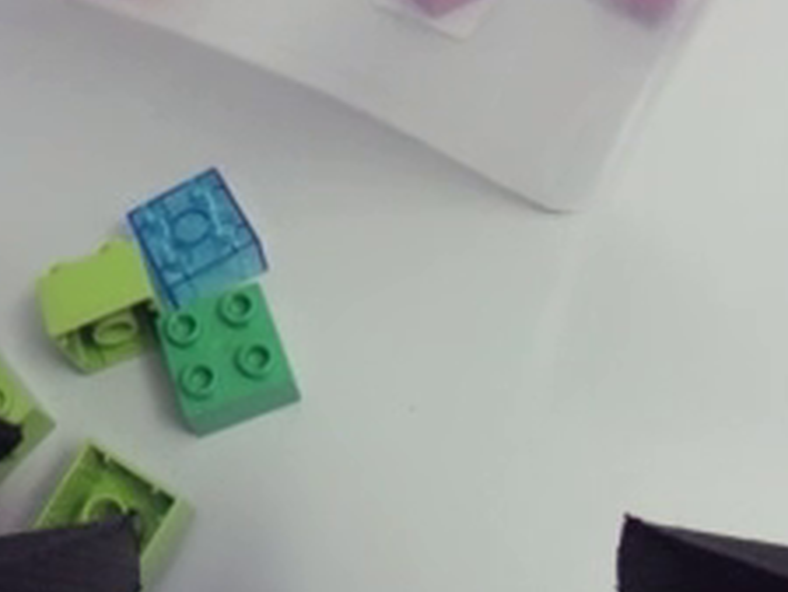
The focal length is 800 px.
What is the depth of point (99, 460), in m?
0.203
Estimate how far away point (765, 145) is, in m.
0.265
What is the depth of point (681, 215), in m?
0.253
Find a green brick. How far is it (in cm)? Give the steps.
Pixel: (229, 369)
Edge pixels: (203, 299), (246, 418)
Size in pixels = sqrt((246 - 203)^2 + (418 - 299)^2) = 127 px
True size ≈ 3.5 cm
Depth = focal length * true size / size in pixels = 800 * 3.5 / 127 = 22.0 cm
